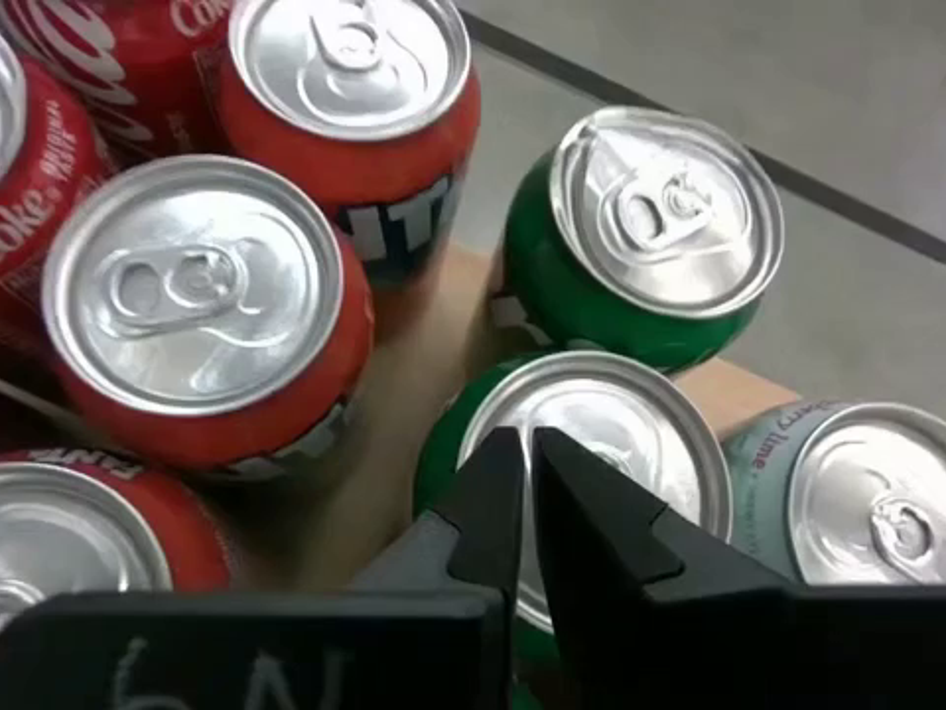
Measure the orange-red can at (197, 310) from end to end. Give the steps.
Actual size: about 6.1 cm
Edge pixels: (48, 262), (362, 364)
Apparent size = sqrt((362 - 48)^2 + (364 - 262)^2) = 330 px
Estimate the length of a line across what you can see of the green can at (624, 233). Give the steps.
Actual size: about 6.2 cm
Edge pixels: (508, 211), (777, 262)
Apparent size = sqrt((777 - 508)^2 + (262 - 211)^2) = 274 px
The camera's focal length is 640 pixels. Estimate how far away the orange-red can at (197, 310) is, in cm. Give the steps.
Depth = focal length * actual size / apparent size = 640 * 6.1 / 330 = 11.8 cm
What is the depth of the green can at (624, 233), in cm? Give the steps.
Depth = focal length * actual size / apparent size = 640 * 6.2 / 274 = 14.5 cm
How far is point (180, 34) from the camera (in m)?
0.15
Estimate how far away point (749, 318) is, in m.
0.15
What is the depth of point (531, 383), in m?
0.12
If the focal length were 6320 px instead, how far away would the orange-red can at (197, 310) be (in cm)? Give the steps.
Depth = focal length * actual size / apparent size = 6320 * 6.1 / 330 = 116.8 cm
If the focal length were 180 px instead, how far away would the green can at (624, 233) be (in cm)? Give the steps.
Depth = focal length * actual size / apparent size = 180 * 6.2 / 274 = 4.1 cm
